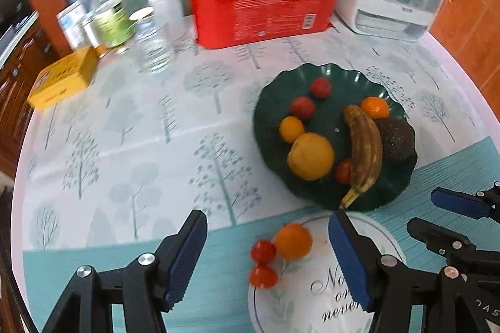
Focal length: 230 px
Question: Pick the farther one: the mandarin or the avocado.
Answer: the avocado

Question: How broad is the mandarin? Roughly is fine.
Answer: about 4 centimetres

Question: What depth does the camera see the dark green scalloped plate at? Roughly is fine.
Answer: about 25 centimetres

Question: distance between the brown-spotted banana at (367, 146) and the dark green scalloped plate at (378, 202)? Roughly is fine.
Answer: about 7 centimetres

